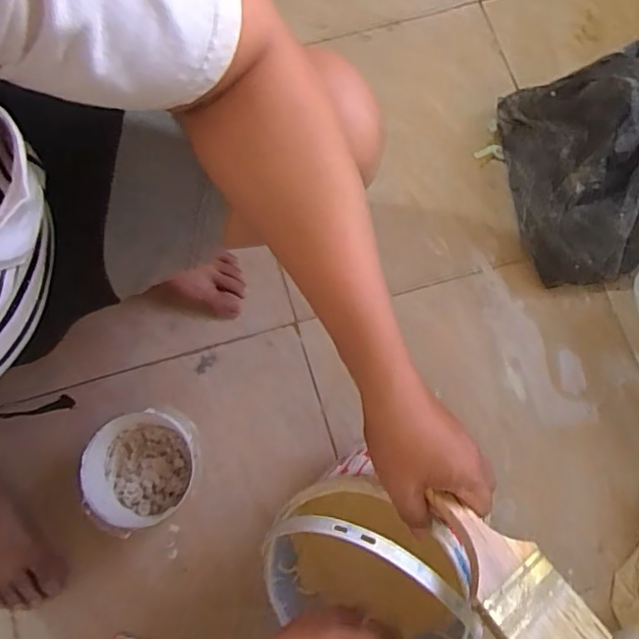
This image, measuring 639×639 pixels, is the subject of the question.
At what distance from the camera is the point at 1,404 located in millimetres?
684

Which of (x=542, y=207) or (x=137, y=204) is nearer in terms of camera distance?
(x=137, y=204)

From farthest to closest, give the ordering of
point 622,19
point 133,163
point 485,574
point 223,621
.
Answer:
point 622,19 > point 223,621 > point 133,163 > point 485,574

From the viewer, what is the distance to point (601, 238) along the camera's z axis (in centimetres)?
63.3

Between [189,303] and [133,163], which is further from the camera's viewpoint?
[189,303]

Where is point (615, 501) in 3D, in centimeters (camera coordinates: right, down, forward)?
(36.7, 22.6, 69.0)

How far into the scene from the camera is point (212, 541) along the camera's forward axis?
662 millimetres

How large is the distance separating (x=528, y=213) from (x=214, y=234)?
47.0 centimetres

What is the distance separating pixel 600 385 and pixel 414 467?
49.5 centimetres

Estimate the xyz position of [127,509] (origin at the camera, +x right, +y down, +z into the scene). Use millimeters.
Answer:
(-220, 218, 638)

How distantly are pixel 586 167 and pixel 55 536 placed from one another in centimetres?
75.2

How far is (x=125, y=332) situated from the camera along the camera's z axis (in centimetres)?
72.5

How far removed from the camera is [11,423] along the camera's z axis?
700mm

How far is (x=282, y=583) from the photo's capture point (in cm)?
50.8

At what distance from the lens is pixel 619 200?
0.609 m

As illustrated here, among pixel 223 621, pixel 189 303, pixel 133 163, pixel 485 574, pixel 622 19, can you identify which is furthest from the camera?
pixel 622 19

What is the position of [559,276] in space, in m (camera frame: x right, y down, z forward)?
(0.303, -0.054, 0.704)

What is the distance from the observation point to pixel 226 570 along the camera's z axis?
65.4cm

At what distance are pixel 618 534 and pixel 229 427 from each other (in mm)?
486

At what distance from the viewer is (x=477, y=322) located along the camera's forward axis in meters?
0.727

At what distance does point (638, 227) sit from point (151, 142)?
57.5cm

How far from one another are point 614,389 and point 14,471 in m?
0.773

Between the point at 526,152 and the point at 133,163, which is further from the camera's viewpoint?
the point at 526,152
